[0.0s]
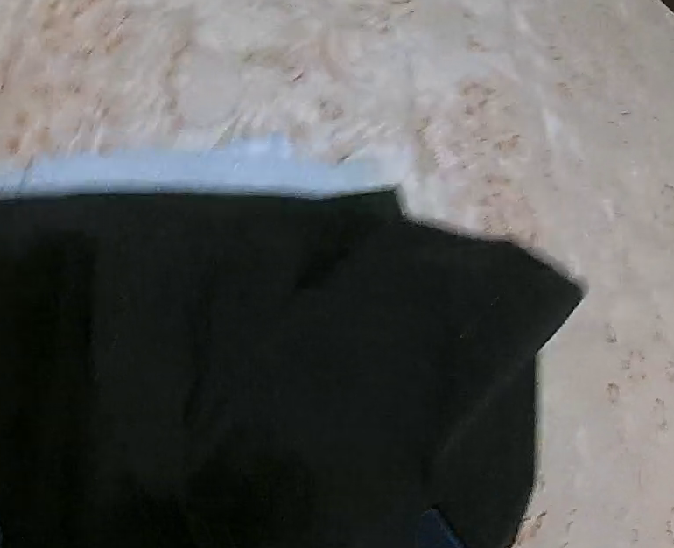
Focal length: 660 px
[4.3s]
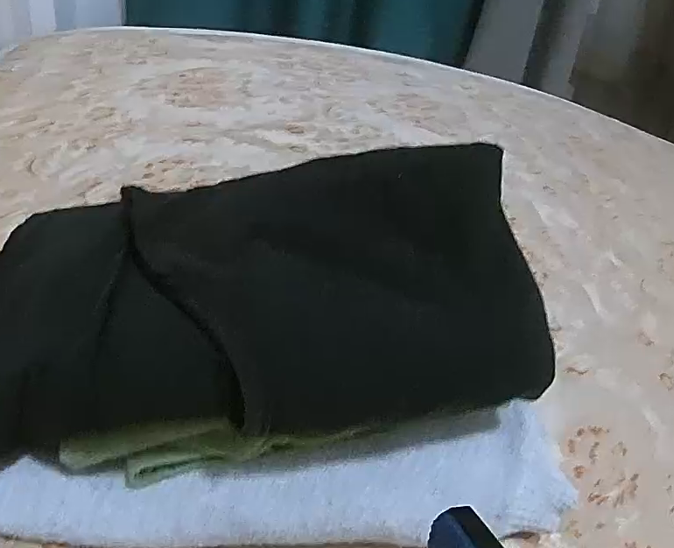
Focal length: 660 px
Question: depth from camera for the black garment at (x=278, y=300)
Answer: About 245 mm.

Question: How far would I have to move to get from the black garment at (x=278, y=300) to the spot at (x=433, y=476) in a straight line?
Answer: About 114 mm.

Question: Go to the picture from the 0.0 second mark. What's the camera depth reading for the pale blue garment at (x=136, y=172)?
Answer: About 308 mm.

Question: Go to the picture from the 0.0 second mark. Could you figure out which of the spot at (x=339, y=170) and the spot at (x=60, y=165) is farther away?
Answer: The spot at (x=339, y=170).

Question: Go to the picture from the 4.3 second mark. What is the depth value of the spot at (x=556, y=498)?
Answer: About 293 mm.

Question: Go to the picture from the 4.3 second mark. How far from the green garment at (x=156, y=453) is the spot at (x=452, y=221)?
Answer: About 163 mm.

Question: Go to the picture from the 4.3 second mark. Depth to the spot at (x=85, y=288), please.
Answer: About 243 mm.

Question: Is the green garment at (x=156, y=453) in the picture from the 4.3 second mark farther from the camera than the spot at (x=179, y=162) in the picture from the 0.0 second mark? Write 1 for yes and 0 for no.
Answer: 0

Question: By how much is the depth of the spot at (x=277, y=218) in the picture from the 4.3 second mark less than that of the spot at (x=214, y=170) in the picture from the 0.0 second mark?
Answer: 47 mm.

